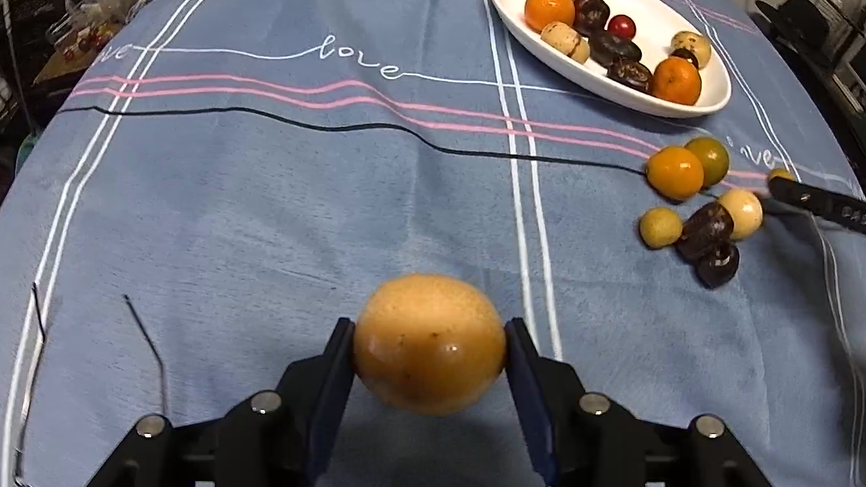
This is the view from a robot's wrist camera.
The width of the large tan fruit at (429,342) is 4.4 cm.
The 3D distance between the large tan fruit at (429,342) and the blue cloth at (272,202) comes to 14.5 cm.
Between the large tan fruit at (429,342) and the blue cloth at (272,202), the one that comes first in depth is the large tan fruit.
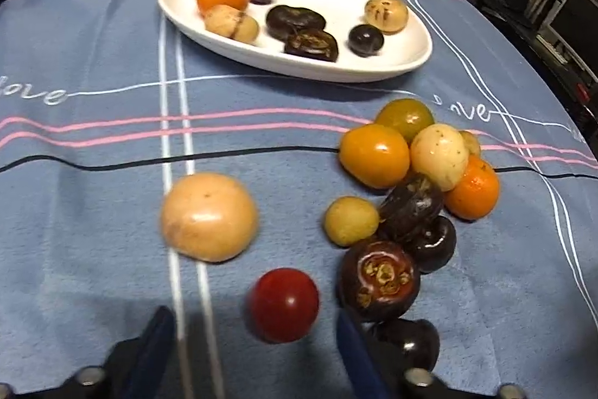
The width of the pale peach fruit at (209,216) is 4.6 cm.
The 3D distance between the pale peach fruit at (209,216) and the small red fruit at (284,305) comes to 4.9 cm.
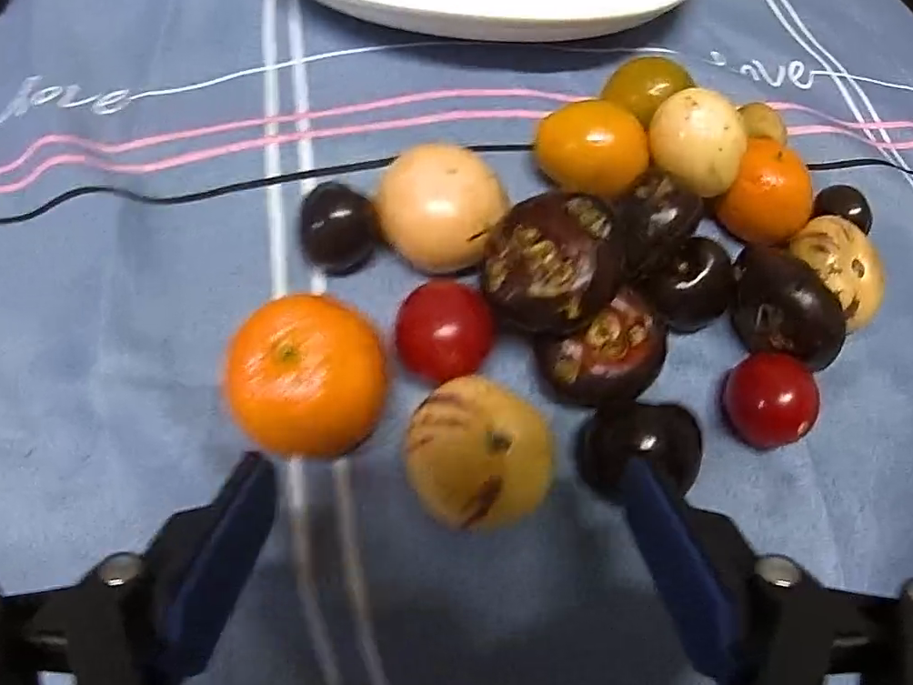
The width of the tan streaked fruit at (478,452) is 3.9 cm.
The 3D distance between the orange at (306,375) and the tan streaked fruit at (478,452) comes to 4.7 cm.
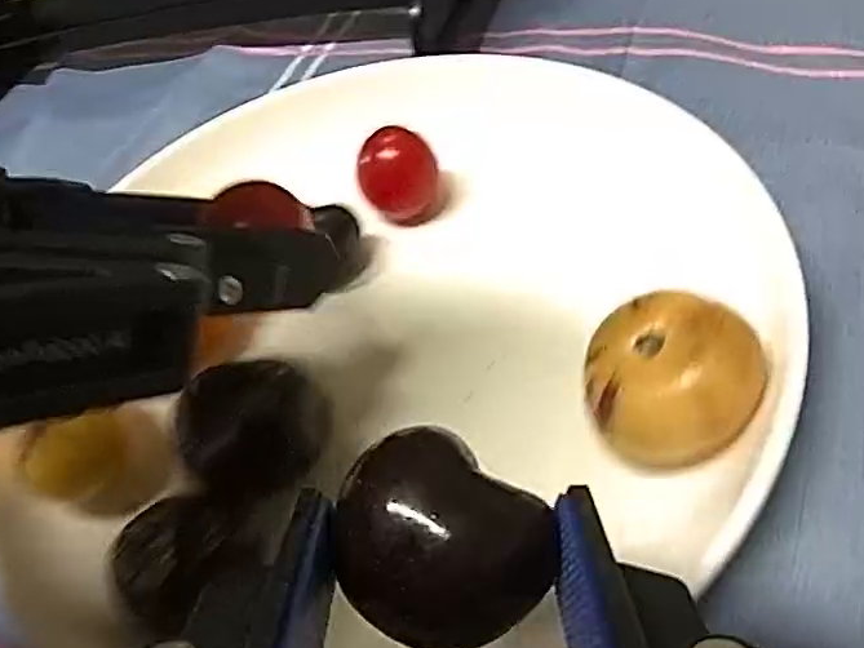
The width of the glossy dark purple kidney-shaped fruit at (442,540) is 3.4 cm.
